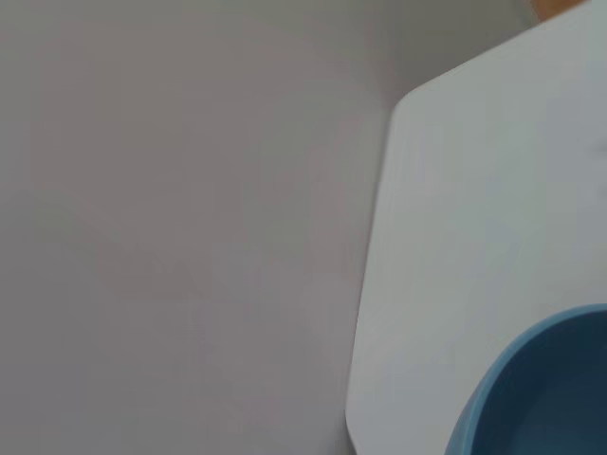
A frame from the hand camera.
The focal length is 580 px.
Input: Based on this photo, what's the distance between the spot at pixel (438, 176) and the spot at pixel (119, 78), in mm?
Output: 309 millimeters.
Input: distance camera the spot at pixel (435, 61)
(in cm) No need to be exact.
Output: 78 centimeters.
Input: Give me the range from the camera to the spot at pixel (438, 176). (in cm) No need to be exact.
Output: 56 centimeters.
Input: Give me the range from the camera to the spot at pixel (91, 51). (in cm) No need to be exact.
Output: 40 centimeters.
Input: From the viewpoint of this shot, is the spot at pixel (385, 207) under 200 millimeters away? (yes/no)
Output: No.
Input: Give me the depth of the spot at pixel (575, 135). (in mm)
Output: 470 millimeters.
